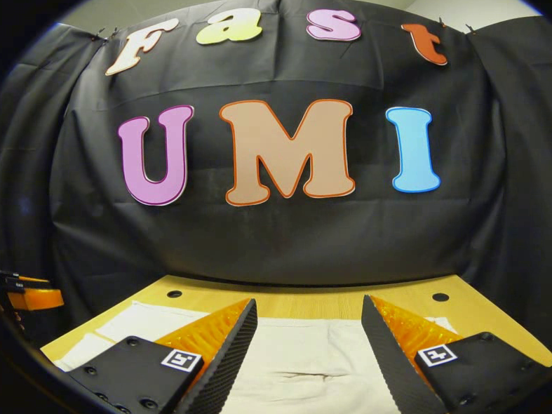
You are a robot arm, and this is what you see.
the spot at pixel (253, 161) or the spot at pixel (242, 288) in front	spot at pixel (253, 161)
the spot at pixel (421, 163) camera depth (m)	0.54
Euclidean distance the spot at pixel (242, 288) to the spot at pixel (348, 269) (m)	0.33
